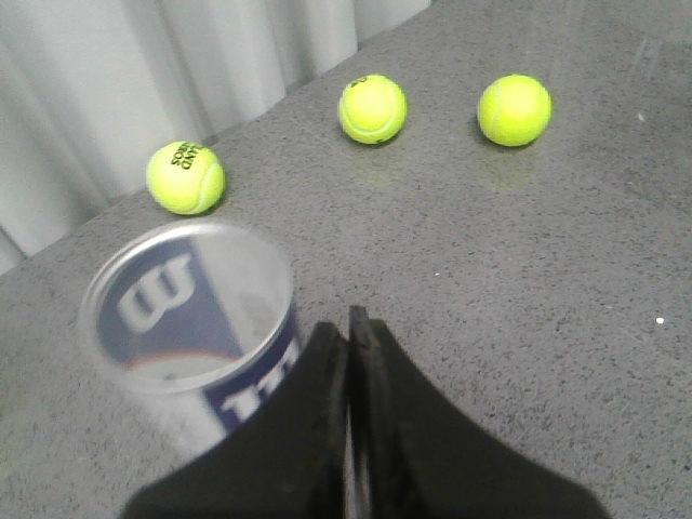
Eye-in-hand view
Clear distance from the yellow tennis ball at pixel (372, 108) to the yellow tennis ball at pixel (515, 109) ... 6.9 cm
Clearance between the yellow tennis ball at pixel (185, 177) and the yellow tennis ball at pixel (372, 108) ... 12.6 cm
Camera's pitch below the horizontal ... 52°
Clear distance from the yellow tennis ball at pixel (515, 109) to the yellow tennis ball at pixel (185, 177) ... 25.0 cm
